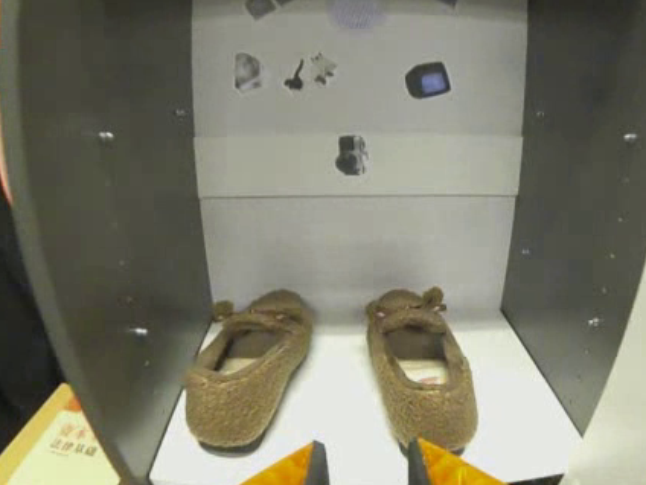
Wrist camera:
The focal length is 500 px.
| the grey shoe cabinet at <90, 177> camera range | 28.3 cm |
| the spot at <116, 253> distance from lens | 32.2 cm |
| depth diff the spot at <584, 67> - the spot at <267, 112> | -17.2 cm |
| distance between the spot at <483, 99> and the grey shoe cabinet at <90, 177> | 39.4 cm |
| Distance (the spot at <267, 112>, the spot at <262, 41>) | 8.5 cm |
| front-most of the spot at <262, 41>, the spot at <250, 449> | The spot at <250, 449> |
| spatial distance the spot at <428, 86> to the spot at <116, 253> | 35.7 cm |
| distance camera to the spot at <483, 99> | 48.8 cm |
